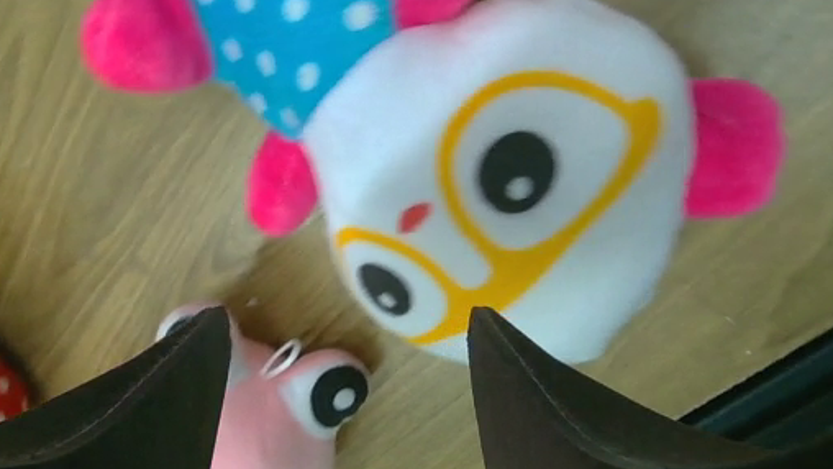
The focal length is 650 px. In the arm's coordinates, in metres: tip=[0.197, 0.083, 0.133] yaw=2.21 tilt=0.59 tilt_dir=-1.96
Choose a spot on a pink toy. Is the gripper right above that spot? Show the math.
Pink toy: pixel (287, 405)
Where the gripper would land: (400, 257)
Gap right in the picture ≈ -0.060 m
Gap up in the picture ≈ -0.091 m
Picture right, in the arm's axes = (cos(yaw), sin(yaw)) = (cos(2.21), sin(2.21)) = (-0.597, 0.803)
Picture up, in the arm's axes = (-sin(yaw), cos(yaw)) = (-0.803, -0.597)
Move = gap right * picture right + gap up * picture up = -0.060 * (-0.597, 0.803) + (-0.091) * (-0.803, -0.597) = (0.109, 0.006) m
Target = tip + move = (0.197, 0.083) + (0.109, 0.006) = (0.306, 0.089) m
Length of the move = sqrt(0.109^2 + 0.006^2) = 0.109 m
Lined up (within 0.02 m)? 0.109 >= 0.02, so no
